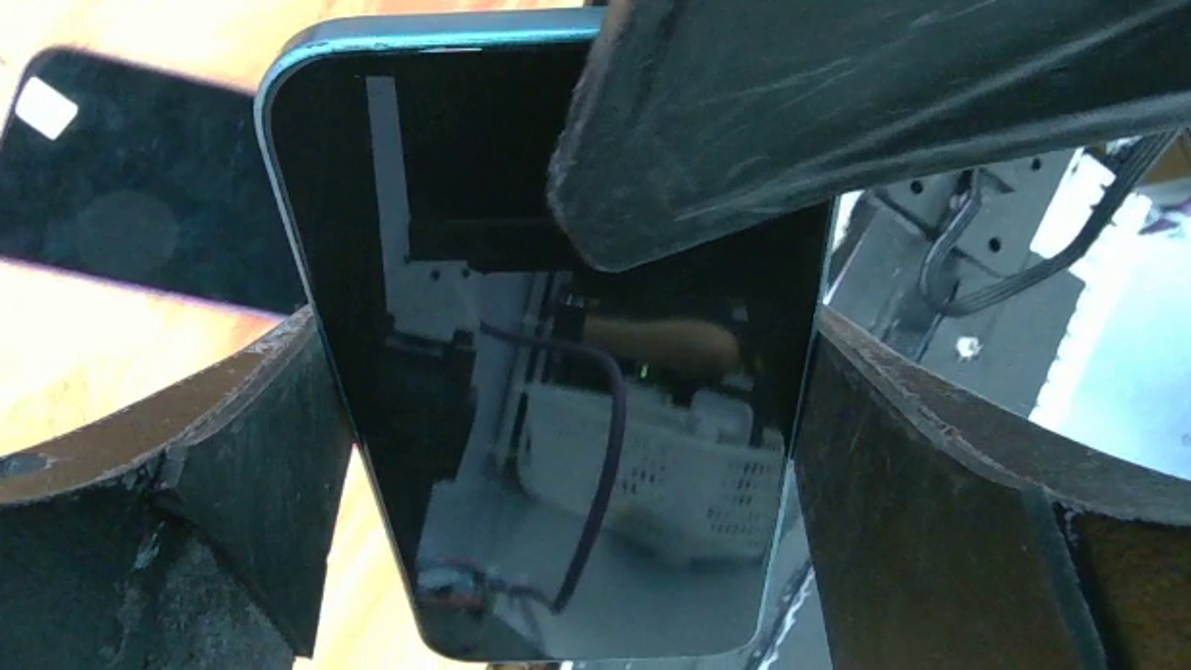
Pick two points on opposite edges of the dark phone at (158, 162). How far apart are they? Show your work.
Physical size ~ 6.7 cm
Edges: (133, 283), (177, 77)
Apparent size = sqrt((177 - 133)**2 + (283 - 77)**2) = 211 px
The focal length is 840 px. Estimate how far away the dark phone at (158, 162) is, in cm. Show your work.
Depth = focal length * physical size / apparent size = 840 * 6.7 / 211 = 26.7 cm
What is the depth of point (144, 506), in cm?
6.9
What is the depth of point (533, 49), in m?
0.092
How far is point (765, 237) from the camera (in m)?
0.107
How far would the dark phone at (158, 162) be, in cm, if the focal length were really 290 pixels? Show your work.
Depth = focal length * physical size / apparent size = 290 * 6.7 / 211 = 9.2 cm
